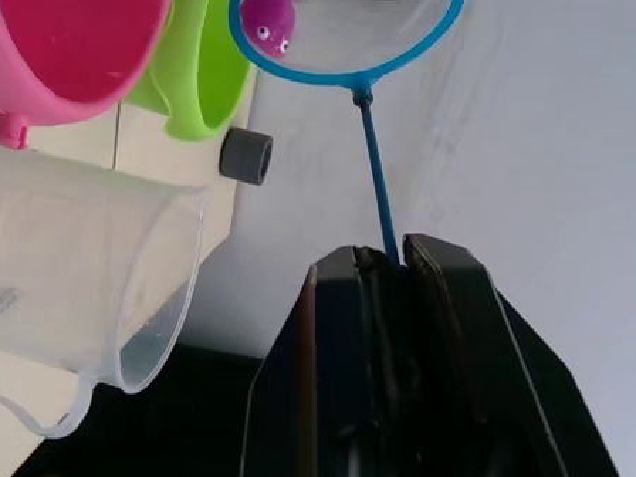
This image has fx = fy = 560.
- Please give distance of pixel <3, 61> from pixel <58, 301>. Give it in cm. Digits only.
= 10.6
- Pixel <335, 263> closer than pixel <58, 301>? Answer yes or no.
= Yes
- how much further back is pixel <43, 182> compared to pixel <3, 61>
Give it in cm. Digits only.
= 8.8
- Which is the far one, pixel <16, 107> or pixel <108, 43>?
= pixel <108, 43>
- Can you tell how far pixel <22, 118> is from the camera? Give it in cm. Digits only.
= 16.0
